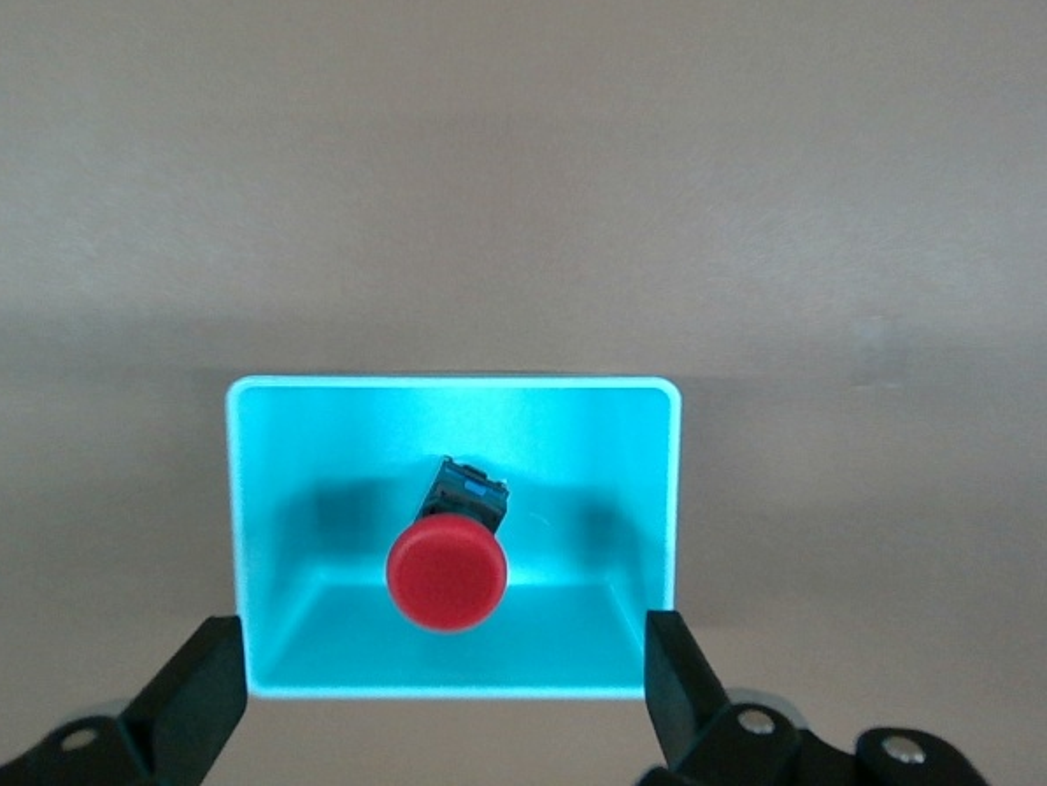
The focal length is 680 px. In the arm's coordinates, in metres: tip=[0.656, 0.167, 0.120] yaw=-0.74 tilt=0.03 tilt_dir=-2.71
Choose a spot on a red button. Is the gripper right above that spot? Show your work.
Red button: at (448, 571)
Where the gripper would land: (460, 555)
Error right in the picture ≈ -0.003 m
Error up in the picture ≈ -0.006 m
Picture right, in the arm's axes = (cos(yaw), sin(yaw)) = (cos(-0.74), sin(-0.74)) = (0.738, -0.674)
Picture up, in the arm's axes = (-sin(yaw), cos(yaw)) = (0.674, 0.738)
Move = error right × picture right + error up × picture up = -0.003 × (0.738, -0.674) + (-0.006) × (0.674, 0.738) = (-0.006, -0.002) m
New position = tip + move = (0.656, 0.167) + (-0.006, -0.002) = (0.650, 0.165) m
Distance to move = √((-0.006)² + (-0.002)²) = 0.006 m
Lined up (within 0.02 m)? 0.006 < 0.02, so yes
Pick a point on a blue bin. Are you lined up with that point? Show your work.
Blue bin: at (335, 457)
Where the gripper would land: (460, 555)
Error right in the picture ≈ -0.058 m
Error up in the picture ≈ 0.011 m
Picture right, in the arm's axes = (cos(yaw), sin(yaw)) = (cos(-0.74), sin(-0.74)) = (0.738, -0.674)
Picture up, in the arm's axes = (-sin(yaw), cos(yaw)) = (0.674, 0.738)
Move = error right × picture right + error up × picture up = -0.058 × (0.738, -0.674) + 0.011 × (0.674, 0.738) = (-0.035, 0.047) m
New position = tip + move = (0.656, 0.167) + (-0.035, 0.047) = (0.621, 0.214) m
Distance to move = √((-0.035)² + 0.047²) = 0.059 m
Lined up (within 0.02 m)? 0.059 ≥ 0.02, so no
